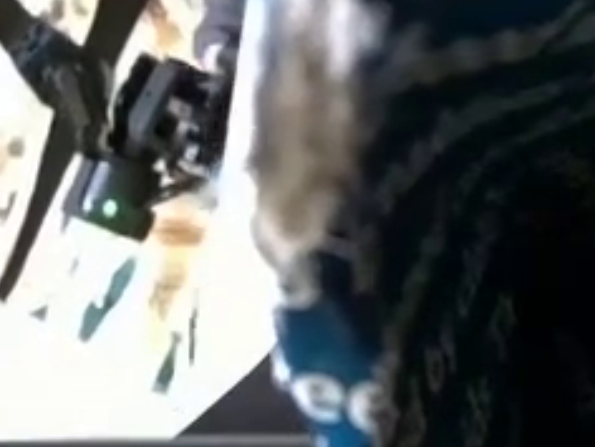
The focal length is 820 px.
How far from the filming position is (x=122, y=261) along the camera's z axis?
8.734 feet

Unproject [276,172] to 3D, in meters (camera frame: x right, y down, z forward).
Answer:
(-0.001, -0.003, 0.051)

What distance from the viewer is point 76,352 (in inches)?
105.87

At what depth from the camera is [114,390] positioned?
2.66 metres

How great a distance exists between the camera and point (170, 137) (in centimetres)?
61.4

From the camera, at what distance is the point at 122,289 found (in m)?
2.66

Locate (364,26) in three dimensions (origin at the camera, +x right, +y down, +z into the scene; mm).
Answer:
(4, -12, 47)

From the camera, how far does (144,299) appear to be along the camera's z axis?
8.707 feet

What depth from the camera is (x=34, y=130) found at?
2665 mm

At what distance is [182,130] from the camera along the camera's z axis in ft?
2.00

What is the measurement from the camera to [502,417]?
0.07 m
